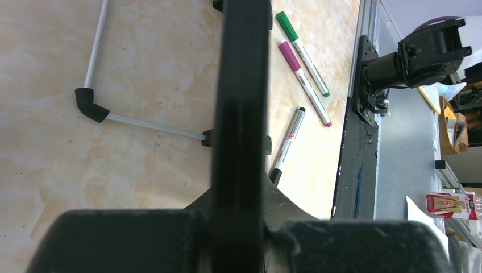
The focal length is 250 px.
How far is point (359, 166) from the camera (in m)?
0.424
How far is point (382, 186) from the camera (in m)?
0.472
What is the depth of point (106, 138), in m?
0.175
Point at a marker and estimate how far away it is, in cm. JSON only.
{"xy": [285, 48], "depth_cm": 32.3}
